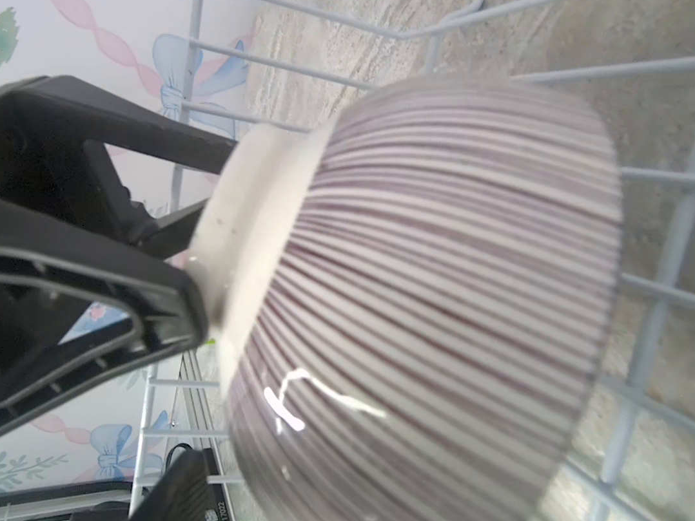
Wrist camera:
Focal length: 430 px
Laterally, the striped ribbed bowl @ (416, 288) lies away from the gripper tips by 1.3 centimeters to the right.
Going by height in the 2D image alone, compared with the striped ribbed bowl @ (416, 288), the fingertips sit lower.
